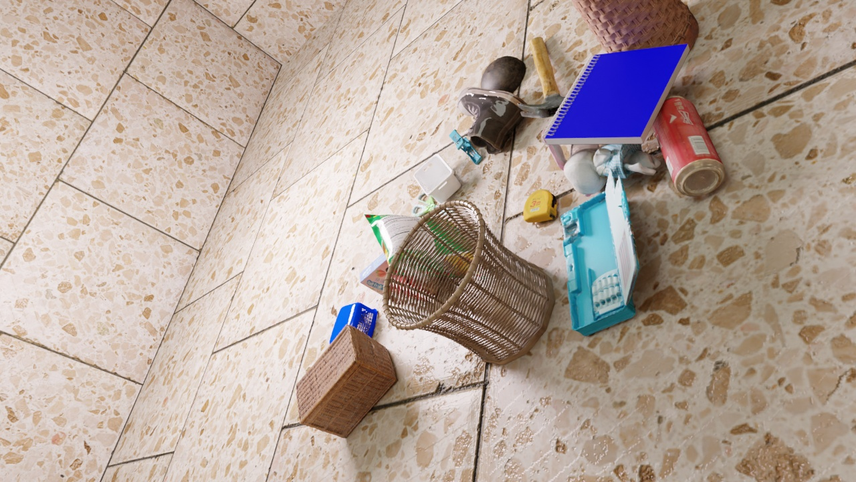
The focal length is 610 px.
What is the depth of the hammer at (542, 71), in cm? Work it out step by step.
Edges: (541, 37), (527, 117)
True size across the view ~ 17.2 cm
Size in the image = sqrt((541 - 527)**2 + (117 - 37)**2) = 81 px
Distance from the camera = focal length * true size / size in the image = 610 * 17.2 / 81 = 129.5 cm
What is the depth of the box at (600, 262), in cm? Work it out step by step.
Edges: (594, 196), (609, 327)
True size across the view ~ 19.5 cm
Size in the image = sqrt((609 - 594)**2 + (327 - 196)**2) = 132 px
Distance from the camera = focal length * true size / size in the image = 610 * 19.5 / 132 = 90.1 cm
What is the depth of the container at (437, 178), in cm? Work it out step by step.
Edges: (423, 165), (452, 195)
True size across the view ~ 9.7 cm
Size in the image = sqrt((452 - 423)**2 + (195 - 165)**2) = 42 px
Distance from the camera = focal length * true size / size in the image = 610 * 9.7 / 42 = 140.9 cm
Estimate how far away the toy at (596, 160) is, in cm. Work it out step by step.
Edges: (560, 166), (659, 166)
True size across the view ~ 16.2 cm
Size in the image = 659 - 560 = 99 px
Distance from the camera = focal length * true size / size in the image = 610 * 16.2 / 99 = 99.8 cm
